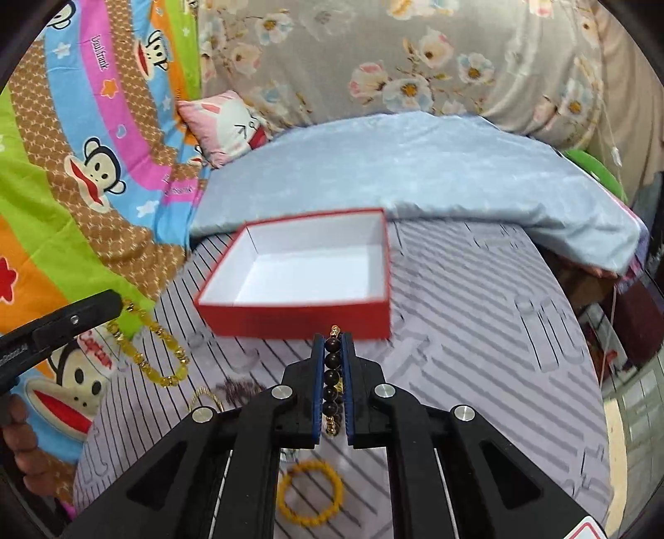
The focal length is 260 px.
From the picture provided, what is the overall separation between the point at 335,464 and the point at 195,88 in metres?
1.275

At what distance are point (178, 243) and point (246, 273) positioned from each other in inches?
9.66

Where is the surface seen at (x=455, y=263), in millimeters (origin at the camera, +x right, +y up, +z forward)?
(175, 23, 340)

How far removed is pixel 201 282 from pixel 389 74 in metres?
1.064

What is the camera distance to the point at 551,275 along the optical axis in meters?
0.287

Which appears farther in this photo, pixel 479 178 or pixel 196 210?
pixel 196 210

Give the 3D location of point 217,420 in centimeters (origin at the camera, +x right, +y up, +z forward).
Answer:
(-3.4, -4.2, 6.3)

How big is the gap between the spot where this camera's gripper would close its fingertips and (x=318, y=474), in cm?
14.9

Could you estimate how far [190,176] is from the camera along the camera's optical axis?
2.169 feet

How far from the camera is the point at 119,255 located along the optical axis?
40.1 centimetres

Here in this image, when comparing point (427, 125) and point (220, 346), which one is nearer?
point (220, 346)

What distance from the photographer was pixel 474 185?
449mm

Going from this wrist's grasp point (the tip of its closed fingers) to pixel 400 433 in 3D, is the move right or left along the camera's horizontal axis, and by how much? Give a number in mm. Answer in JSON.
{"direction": "right", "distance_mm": 17}

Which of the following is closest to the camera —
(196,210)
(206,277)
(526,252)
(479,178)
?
(526,252)

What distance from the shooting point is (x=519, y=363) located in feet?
0.690

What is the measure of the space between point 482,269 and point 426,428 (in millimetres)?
324

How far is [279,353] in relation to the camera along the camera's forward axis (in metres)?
0.286

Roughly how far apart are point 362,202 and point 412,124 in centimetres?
69.3

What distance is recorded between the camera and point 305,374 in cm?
8.9

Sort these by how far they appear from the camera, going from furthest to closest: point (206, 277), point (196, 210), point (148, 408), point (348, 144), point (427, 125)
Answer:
point (427, 125) → point (348, 144) → point (196, 210) → point (206, 277) → point (148, 408)

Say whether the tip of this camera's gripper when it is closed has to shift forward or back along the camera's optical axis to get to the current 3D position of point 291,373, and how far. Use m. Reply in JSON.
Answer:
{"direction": "back", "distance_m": 0.039}

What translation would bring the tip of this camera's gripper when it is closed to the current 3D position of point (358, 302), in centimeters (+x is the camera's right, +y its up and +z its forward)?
(2.2, 1.5, 10.6)

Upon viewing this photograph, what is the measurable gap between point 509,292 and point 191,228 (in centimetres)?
62.3

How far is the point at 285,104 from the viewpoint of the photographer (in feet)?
3.198

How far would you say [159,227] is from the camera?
1.679ft

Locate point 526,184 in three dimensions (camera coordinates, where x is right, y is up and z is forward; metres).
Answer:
(0.447, 0.220, 0.442)

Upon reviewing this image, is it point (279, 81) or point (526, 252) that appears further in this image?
point (279, 81)
